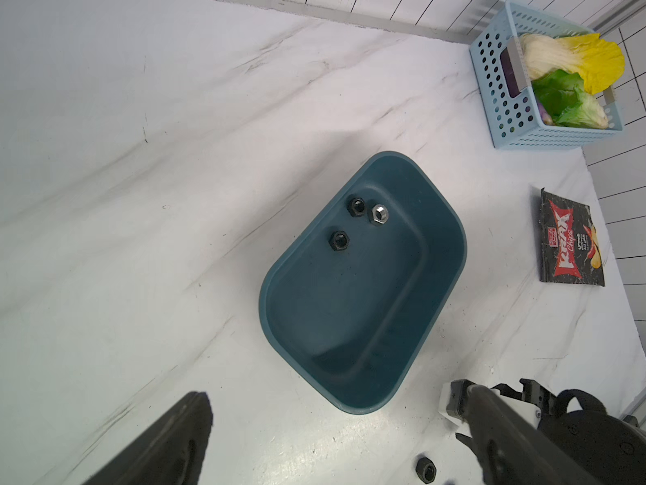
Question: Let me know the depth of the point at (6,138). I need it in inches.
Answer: 9.4 in.

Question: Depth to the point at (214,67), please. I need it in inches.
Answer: 12.5 in.

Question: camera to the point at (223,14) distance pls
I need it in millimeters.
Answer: 333 mm.

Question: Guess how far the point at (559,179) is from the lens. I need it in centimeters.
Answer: 54.3 cm.

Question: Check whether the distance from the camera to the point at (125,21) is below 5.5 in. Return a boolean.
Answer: False

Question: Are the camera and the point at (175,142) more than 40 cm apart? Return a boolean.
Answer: False

